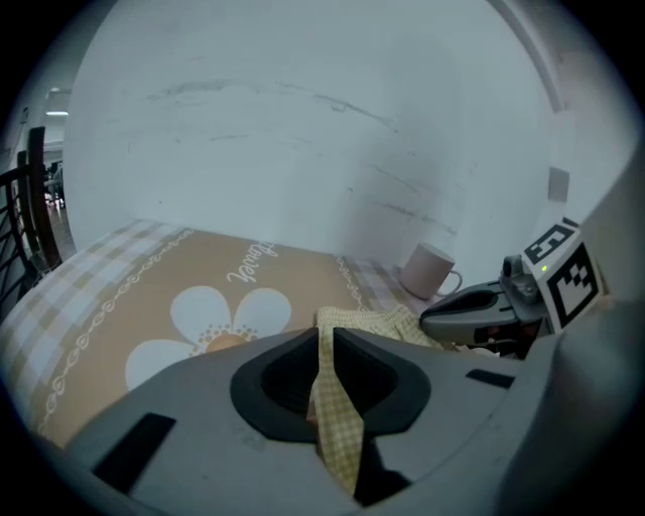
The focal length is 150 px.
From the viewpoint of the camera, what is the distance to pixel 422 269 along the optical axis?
253 mm

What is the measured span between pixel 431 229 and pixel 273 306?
39.8 cm

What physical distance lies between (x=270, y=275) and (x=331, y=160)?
219 mm

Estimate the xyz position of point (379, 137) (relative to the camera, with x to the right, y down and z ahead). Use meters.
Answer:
(0.100, -0.221, 0.231)

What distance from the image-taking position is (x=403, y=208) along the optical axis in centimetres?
30.5

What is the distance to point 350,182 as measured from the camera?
266 millimetres

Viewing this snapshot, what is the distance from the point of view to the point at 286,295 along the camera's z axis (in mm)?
188

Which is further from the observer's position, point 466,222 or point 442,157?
point 466,222

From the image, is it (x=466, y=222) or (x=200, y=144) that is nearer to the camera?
(x=200, y=144)

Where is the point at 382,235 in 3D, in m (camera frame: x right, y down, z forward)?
(0.128, -0.048, 0.328)

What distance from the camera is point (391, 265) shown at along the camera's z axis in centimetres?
36.3

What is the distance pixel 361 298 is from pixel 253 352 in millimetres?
182

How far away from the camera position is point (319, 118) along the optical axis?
205 millimetres

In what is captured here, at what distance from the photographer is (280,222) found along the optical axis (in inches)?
11.08

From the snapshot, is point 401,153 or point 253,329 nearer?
point 253,329

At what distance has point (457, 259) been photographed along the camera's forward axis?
414mm

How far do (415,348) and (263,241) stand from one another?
29.3cm

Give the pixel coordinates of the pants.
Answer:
(338, 404)
